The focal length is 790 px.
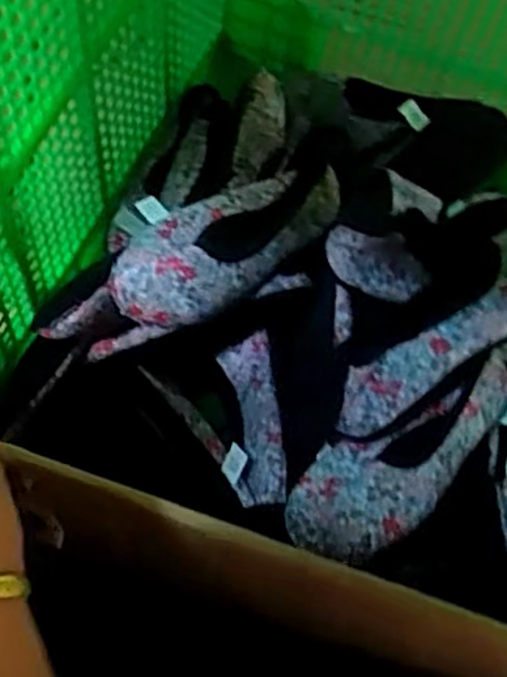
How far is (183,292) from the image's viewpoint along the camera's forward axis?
2.093ft

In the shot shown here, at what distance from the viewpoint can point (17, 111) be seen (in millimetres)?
589

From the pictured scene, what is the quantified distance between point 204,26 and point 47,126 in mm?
307

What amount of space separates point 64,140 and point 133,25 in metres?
0.13

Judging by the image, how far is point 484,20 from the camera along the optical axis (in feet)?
2.72

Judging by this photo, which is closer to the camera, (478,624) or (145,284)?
(478,624)

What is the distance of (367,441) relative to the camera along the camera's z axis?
23.92 inches

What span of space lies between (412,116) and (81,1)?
1.234 feet

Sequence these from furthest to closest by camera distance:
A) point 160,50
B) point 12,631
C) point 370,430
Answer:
1. point 160,50
2. point 370,430
3. point 12,631

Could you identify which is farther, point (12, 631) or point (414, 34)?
point (414, 34)

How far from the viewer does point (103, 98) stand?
73.2cm

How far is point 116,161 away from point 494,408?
43.7 centimetres

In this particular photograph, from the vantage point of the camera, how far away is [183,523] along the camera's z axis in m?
0.47

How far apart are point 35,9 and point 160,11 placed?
0.777 ft

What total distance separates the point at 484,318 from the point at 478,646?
233mm

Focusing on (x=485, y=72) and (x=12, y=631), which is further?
(x=485, y=72)

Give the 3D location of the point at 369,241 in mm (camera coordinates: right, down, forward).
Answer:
(88, -73, 630)

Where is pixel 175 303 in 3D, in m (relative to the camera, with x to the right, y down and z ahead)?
(-0.063, -0.026, 0.637)

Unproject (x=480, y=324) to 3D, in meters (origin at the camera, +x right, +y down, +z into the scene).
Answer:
(0.162, -0.008, 0.588)

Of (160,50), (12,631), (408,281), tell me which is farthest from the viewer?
(160,50)

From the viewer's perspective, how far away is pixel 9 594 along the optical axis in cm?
26.4

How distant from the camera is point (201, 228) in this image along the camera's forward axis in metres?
0.67

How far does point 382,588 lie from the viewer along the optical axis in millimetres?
458
